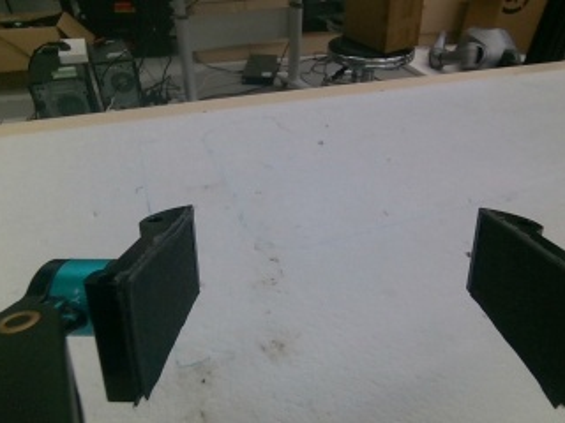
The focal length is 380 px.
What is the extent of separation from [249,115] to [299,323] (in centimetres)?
24.0

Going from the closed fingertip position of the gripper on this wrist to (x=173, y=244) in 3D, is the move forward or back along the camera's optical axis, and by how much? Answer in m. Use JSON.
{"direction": "back", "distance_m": 0.028}

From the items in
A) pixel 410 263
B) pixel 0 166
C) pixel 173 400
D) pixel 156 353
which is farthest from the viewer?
pixel 0 166

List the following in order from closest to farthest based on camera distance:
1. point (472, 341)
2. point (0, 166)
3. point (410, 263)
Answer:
point (472, 341)
point (410, 263)
point (0, 166)

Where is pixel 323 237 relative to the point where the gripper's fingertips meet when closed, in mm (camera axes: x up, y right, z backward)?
(-8, 12, -122)

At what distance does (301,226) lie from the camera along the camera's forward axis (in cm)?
24.2

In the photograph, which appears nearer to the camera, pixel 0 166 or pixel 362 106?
pixel 0 166

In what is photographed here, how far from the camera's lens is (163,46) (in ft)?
7.943

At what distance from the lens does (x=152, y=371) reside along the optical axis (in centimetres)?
7.4

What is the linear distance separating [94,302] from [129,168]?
24.8 cm

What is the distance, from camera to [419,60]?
7.673 feet

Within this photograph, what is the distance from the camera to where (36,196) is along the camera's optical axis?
266mm

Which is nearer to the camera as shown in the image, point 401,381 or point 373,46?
point 401,381

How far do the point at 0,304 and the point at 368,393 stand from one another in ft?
0.596

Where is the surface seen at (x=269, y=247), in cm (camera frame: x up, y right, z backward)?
(-2.1, -0.7, -22.7)

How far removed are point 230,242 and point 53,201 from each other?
0.128 meters

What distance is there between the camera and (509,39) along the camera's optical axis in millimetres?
2078

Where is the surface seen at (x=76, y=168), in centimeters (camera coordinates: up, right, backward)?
(3.3, -15.5, -29.4)

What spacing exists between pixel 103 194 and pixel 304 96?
0.242 metres

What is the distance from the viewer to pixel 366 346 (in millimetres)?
175

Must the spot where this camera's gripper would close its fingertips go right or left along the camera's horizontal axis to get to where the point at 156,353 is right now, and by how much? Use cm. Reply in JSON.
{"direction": "left", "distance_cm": 3.8}

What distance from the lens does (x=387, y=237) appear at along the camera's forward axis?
0.770 ft

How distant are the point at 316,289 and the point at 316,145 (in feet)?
0.520

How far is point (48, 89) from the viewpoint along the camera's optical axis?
4.072ft

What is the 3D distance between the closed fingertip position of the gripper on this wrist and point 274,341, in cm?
8.5

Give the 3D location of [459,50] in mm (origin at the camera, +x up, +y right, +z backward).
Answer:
(931, 1024, -2158)

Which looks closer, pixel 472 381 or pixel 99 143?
pixel 472 381
